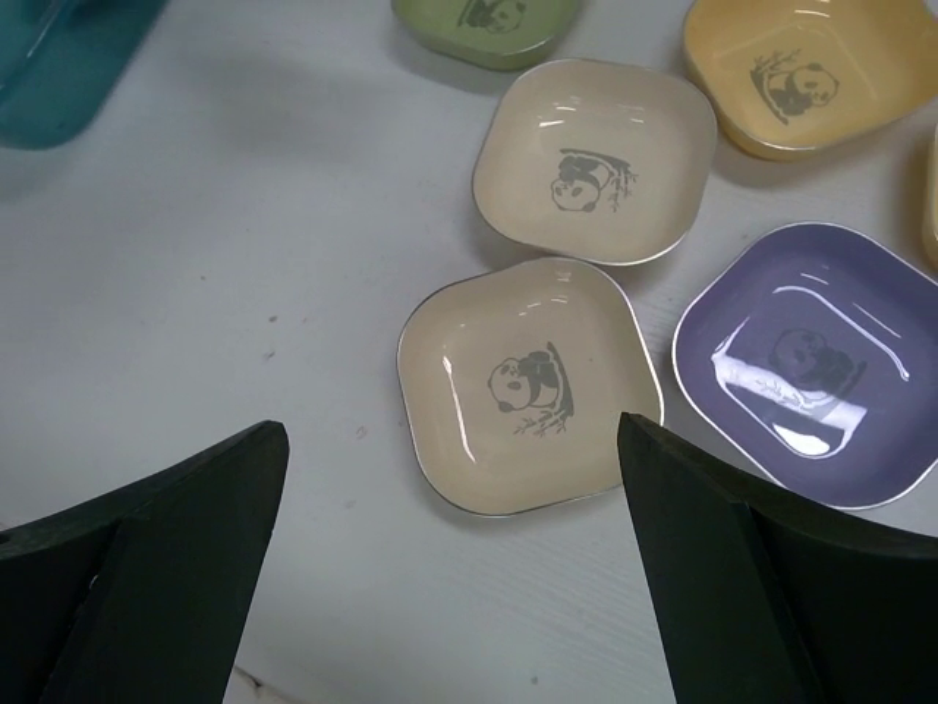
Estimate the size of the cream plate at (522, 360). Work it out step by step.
Actual size ≈ 14.8 cm
Edges: (408, 416), (648, 355)
Size in pixels = √((648 - 408)² + (416 - 355)²) = 248 px
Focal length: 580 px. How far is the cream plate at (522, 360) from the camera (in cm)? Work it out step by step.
Distance from the camera = focal length · actual size / size in pixels = 580 · 14.8 / 248 = 34.6 cm
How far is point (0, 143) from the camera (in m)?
0.470
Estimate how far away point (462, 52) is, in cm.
43.5
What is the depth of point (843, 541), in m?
0.067
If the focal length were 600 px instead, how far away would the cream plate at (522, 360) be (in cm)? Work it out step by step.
Distance from the camera = focal length · actual size / size in pixels = 600 · 14.8 / 248 = 35.8 cm
